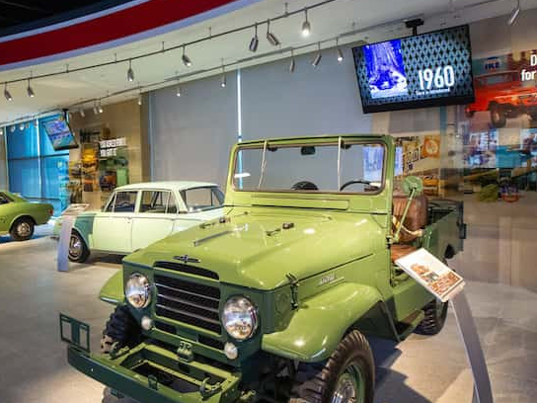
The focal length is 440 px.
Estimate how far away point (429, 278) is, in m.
2.25
